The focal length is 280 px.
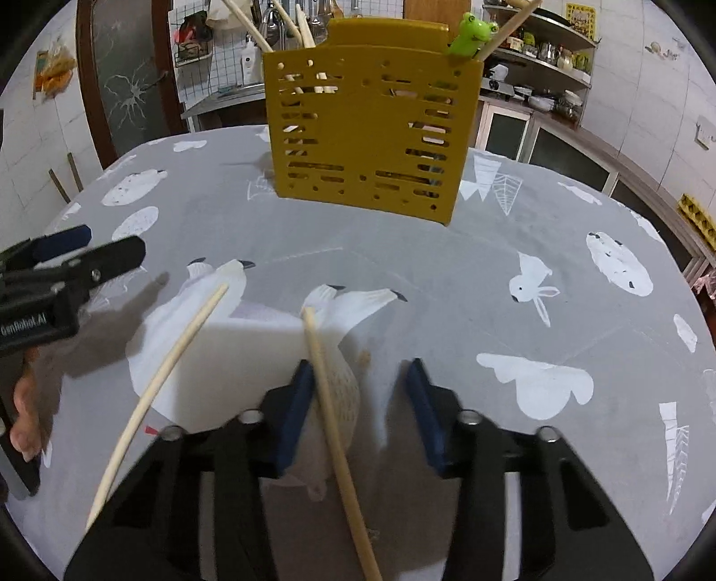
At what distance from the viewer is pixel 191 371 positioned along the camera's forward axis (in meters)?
0.122

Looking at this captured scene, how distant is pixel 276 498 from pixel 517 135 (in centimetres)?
154.9

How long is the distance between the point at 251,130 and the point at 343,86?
0.922 feet

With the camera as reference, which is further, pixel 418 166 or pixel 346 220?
pixel 346 220

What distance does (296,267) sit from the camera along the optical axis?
0.171 m

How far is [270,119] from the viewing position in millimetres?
176

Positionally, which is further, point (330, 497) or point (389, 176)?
point (389, 176)

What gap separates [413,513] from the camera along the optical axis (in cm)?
8.4

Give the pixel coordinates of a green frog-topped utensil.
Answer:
[471, 38]

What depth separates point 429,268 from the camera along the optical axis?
0.172 m

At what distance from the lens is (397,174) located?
191 mm

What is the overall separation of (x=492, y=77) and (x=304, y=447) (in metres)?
1.626

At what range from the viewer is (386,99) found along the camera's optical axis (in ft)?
0.486

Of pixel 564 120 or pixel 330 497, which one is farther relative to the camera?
pixel 564 120

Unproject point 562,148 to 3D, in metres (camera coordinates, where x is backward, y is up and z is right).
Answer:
(-0.885, 0.675, 0.949)

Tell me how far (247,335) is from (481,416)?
0.386ft

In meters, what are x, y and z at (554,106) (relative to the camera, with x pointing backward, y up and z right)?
(-1.084, 1.171, 1.220)

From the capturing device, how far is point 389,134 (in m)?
0.167
